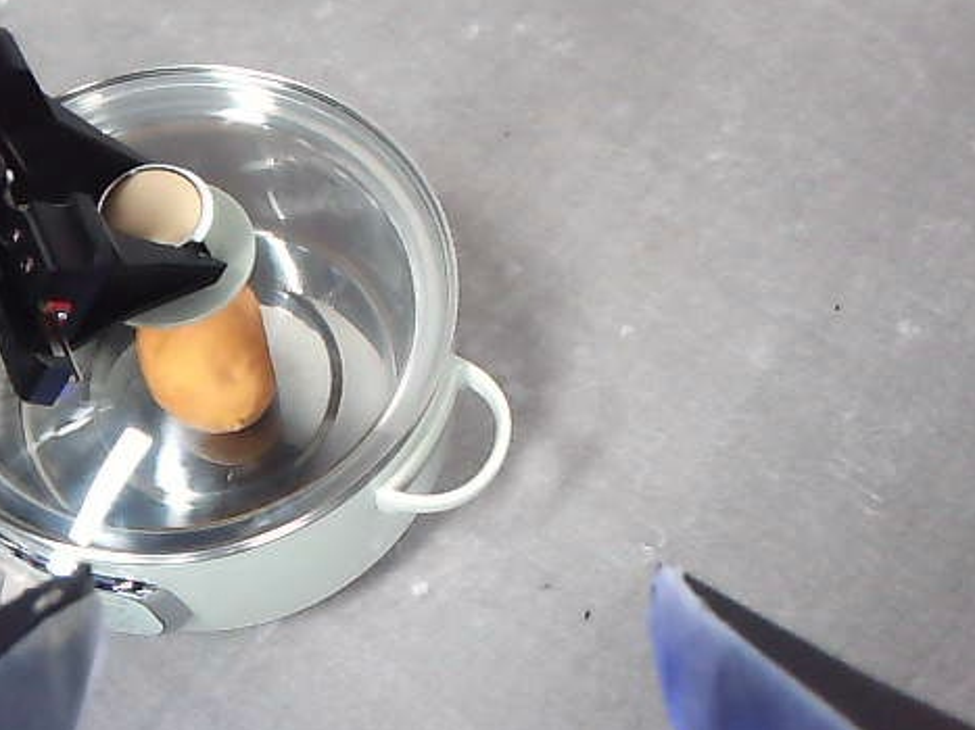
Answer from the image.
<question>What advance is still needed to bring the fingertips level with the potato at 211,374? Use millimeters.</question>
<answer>about 288 mm</answer>
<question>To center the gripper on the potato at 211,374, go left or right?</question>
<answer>left</answer>
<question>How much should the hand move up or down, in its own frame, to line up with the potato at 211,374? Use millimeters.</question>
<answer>68 mm down</answer>
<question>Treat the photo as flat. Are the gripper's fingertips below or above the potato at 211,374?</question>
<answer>below</answer>
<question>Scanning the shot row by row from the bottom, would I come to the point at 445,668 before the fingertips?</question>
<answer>yes</answer>
